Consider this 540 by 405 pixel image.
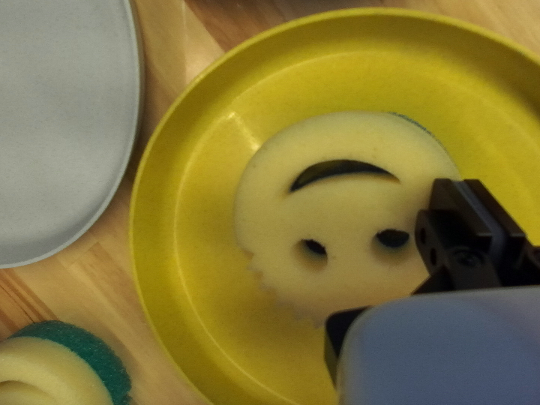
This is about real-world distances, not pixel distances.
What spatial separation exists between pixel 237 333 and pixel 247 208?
0.365 ft

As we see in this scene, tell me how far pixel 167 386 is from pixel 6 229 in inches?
5.84

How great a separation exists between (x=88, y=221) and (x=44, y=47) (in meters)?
0.098

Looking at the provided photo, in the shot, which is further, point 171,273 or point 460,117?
point 171,273

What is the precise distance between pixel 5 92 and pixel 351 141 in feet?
0.683

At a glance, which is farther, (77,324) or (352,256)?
(77,324)

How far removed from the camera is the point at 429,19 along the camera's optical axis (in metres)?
0.159

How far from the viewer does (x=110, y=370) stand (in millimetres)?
273

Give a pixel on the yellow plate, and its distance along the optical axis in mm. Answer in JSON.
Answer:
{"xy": [184, 150], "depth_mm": 221}

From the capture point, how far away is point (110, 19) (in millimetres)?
214

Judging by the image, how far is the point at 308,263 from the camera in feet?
0.587

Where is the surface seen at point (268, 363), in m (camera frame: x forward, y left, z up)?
(0.249, 0.001, -0.101)

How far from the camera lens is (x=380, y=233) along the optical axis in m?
0.173

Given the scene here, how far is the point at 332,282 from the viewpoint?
0.178 meters

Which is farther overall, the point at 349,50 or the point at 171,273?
the point at 171,273

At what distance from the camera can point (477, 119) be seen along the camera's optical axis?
183mm

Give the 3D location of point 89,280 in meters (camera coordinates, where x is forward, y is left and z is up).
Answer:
(0.271, 0.119, -0.051)

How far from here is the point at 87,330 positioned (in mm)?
283
